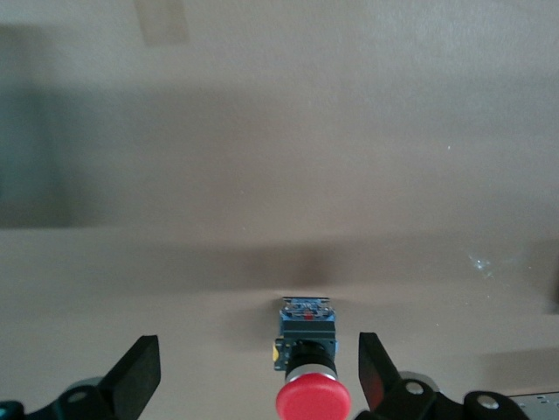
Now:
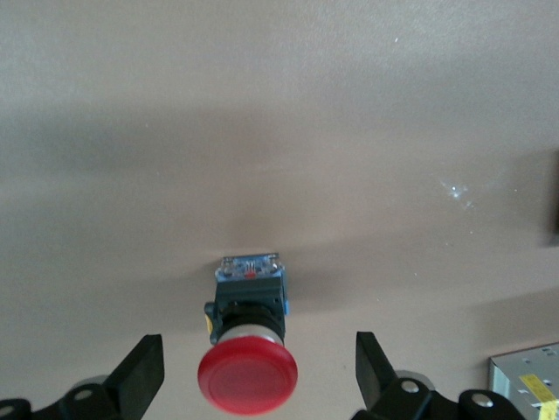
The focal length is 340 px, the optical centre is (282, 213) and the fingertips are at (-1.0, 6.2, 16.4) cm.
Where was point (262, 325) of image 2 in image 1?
[323, 365]
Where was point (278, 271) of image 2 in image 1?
[331, 316]
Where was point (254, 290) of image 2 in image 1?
[314, 332]
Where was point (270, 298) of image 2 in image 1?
[326, 340]
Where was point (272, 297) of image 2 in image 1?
[328, 339]
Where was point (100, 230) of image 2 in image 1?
[189, 267]
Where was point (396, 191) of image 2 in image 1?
[431, 259]
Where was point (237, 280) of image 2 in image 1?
[298, 320]
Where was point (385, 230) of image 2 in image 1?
[418, 288]
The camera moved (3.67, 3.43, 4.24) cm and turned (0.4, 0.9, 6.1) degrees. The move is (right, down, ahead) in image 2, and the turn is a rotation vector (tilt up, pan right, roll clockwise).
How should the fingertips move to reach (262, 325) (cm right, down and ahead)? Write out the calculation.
Match in image 1: (323, 365)
Lens distortion: small
With the camera's turn undone = (323, 365) rotated by (-0.4, -0.9, -6.1) degrees = (334, 363)
Disparity in x = 334 - 262 = 72 px
Pixels from centre = 334 - 282 = 52 px
Depth = (focal length * move right - pixels from centre * move ahead) / disparity = (340 * 3.67 - 52 * 4.24) / 72 = (1247.8 - 220.48) / 72 = 1027.32 / 72 = 14.3 cm
Right of the camera = (x - centre x) * depth / focal length = (262 - 282) * 14.3 / 340 = -0.8 cm
Down from the camera = (y - centre y) * depth / focal length = (325 - 213) * 14.3 / 340 = 4.7 cm
Offset = (right, down, depth) - fingertips = (-0.8, 4.7, 14.3) - (-1.0, 6.2, 16.4) = (0.2, -1.5, -2.1) cm
Between the fingers? maybe
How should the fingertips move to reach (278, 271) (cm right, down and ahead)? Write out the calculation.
Match in image 1: (331, 316)
Lens distortion: small
With the camera's turn undone = (331, 316) rotated by (-0.4, -0.9, -6.1) degrees = (336, 313)
Disparity in x = 336 - 278 = 58 px
Pixels from centre = 336 - 282 = 54 px
Depth = (focal length * move right - pixels from centre * move ahead) / disparity = (340 * 3.67 - 54 * 4.24) / 58 = (1247.8 - 228.96) / 58 = 1018.84 / 58 = 17.6 cm
Right of the camera = (x - centre x) * depth / focal length = (278 - 282) * 17.6 / 340 = -0.2 cm
Down from the camera = (y - centre y) * depth / focal length = (271 - 213) * 17.6 / 340 = 3.0 cm
Offset = (right, down, depth) - fingertips = (-0.2, 3.0, 17.6) - (-1.0, 6.2, 16.4) = (0.8, -3.2, 1.2) cm
Between the fingers? no
